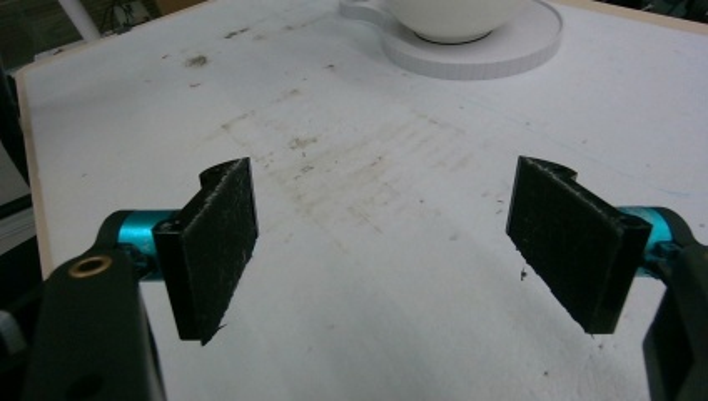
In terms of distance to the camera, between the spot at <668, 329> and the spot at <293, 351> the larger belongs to the spot at <293, 351>.
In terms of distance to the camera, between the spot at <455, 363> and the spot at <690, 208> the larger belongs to the spot at <690, 208>.
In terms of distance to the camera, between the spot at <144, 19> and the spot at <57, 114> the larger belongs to the spot at <144, 19>.
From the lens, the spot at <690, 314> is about 6 cm away.
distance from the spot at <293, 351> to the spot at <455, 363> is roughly 7 cm
